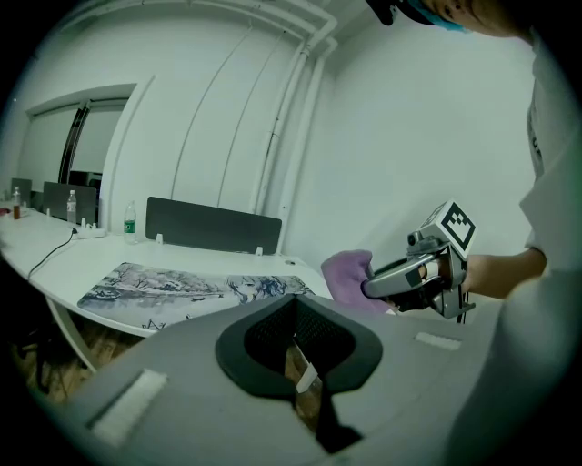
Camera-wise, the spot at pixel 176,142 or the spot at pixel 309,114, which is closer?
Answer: The spot at pixel 176,142
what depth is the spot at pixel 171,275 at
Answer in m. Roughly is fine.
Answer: Roughly 0.40 m
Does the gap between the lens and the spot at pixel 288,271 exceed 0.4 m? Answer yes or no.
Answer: Yes
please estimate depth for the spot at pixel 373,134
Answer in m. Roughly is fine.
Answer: Roughly 0.58 m
